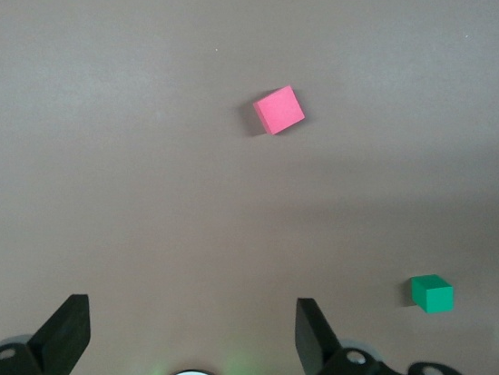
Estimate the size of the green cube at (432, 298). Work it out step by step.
Real size ~ 7.0 cm
Edge pixels: (432, 275), (432, 312)
Size in pixels = 312 - 275 = 37 px
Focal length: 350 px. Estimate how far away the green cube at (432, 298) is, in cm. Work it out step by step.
Depth = focal length * real size / size in pixels = 350 * 7.0 / 37 = 66.2 cm
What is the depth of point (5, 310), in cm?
70.0
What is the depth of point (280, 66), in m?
0.611
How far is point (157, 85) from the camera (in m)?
0.617
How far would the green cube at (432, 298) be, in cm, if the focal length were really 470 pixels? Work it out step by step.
Depth = focal length * real size / size in pixels = 470 * 7.0 / 37 = 88.9 cm
